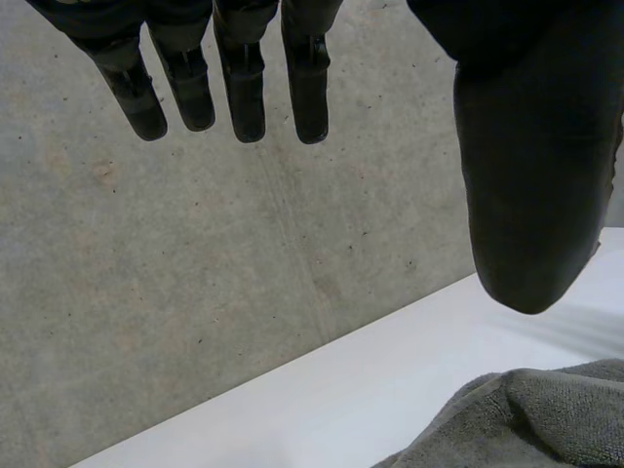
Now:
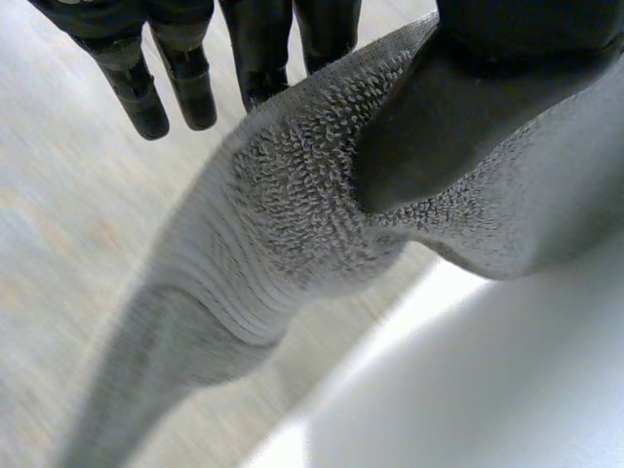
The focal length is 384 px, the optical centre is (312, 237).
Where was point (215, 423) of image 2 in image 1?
[146, 371]
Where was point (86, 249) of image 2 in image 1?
[82, 178]
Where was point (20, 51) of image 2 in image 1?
out of view
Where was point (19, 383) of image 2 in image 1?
out of view
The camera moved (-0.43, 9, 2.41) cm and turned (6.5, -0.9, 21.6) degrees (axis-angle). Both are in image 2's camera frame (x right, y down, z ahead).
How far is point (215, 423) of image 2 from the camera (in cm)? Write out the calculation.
Match in image 1: (146, 371)
Lens distortion: small
With the camera's turn undone = (146, 371) rotated by (-6.5, 0.9, -21.6) degrees = (216, 475)
Shift in y = 475 - 423 = 52 px
Pixels from centre = 475 - 237 = 238 px
Depth = (focal length · move down - pixels from centre · move ahead) / shift = (384 · 9 - 238 · 2.41) / 52 = (3456 - 573.58) / 52 = 2882.42 / 52 = 55.4 cm
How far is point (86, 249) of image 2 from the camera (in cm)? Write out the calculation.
Match in image 1: (82, 178)
Lens distortion: small
With the camera's turn undone = (82, 178) rotated by (-6.5, 0.9, -21.6) degrees = (92, 308)
Shift in y = 308 - 249 = 59 px
Pixels from centre = 308 - 237 = 71 px
Depth = (focal length · move down - pixels from centre · move ahead) / shift = (384 · 9 - 71 · 2.41) / 59 = (3456 - 171.11) / 59 = 3284.89 / 59 = 55.7 cm
